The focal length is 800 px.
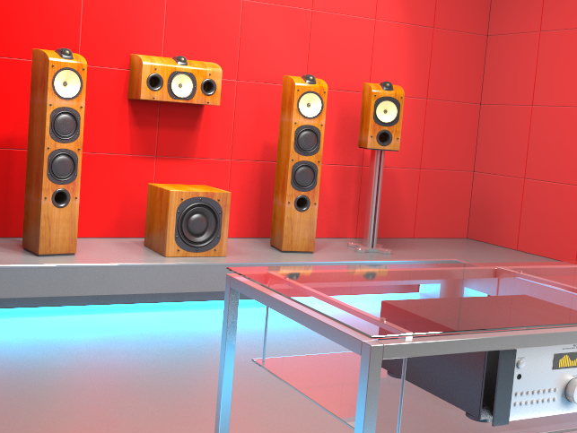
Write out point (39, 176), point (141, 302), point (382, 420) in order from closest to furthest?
1. point (382, 420)
2. point (39, 176)
3. point (141, 302)

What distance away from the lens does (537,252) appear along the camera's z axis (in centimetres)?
547

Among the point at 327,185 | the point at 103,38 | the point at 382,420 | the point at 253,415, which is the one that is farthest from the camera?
the point at 327,185

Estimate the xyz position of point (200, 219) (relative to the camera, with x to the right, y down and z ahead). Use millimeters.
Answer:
(-476, 14, 4283)

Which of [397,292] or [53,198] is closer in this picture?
[397,292]

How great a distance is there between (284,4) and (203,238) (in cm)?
169

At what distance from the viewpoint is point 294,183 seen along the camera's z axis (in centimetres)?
465

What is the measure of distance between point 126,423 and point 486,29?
4.33 meters

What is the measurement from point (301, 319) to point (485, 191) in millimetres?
4640

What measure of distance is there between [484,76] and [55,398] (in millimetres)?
4211

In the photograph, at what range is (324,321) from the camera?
142cm

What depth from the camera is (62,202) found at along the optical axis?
3.99 m

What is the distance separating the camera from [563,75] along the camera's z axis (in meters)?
5.27

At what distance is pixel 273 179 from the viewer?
5.17m

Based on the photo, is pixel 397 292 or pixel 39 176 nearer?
pixel 397 292

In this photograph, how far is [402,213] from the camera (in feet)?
18.8

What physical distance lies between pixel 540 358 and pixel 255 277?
0.58 m

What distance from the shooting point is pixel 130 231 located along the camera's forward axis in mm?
4741

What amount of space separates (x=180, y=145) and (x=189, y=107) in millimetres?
242

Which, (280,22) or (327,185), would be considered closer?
(280,22)

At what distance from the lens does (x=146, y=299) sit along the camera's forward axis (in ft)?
13.9

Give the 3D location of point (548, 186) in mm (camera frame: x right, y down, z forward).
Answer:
(1718, -205, 5381)

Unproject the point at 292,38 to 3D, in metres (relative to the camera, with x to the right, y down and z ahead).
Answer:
(0.02, -1.14, 5.09)
